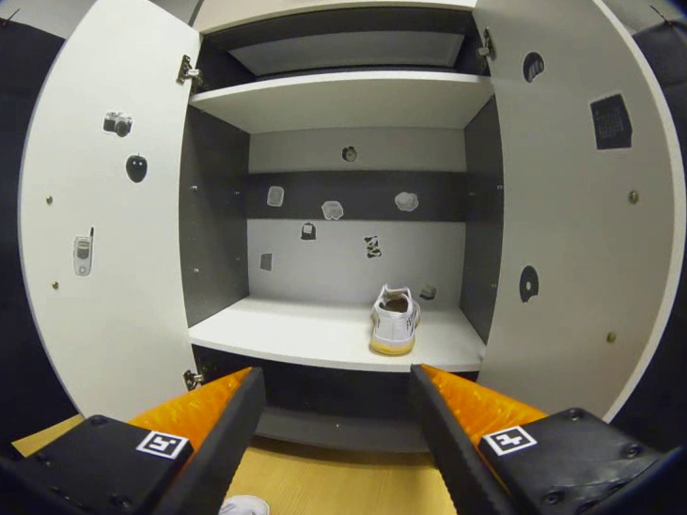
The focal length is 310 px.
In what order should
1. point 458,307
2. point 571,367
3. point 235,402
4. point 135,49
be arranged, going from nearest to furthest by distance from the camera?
point 235,402, point 571,367, point 135,49, point 458,307

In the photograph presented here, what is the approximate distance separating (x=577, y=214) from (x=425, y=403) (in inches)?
7.39

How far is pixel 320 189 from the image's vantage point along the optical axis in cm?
65.6

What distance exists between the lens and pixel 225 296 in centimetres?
59.2

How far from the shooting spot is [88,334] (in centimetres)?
23.9

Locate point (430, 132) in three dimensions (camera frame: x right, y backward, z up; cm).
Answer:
(19.8, -59.8, 31.4)

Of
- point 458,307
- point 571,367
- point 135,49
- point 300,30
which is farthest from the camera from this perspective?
point 458,307

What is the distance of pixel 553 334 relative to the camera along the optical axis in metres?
0.21

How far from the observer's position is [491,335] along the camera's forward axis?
35.6cm

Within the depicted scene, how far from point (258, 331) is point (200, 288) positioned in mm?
138

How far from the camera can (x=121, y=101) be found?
24.3cm

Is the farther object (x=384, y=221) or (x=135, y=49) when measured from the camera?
(x=384, y=221)

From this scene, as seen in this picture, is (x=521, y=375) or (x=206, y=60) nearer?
(x=521, y=375)

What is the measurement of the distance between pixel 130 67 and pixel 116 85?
39 millimetres

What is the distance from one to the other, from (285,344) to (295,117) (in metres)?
0.48

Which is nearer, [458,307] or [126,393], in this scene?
[126,393]

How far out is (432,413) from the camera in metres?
0.11

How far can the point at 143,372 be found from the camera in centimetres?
32.8

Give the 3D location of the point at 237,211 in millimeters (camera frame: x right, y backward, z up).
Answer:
(-236, -631, 113)

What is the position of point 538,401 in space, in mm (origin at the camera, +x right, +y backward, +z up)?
(180, -205, -155)

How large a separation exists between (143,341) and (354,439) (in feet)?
1.25

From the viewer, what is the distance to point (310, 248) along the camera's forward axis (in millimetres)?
680

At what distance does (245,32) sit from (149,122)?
268 mm
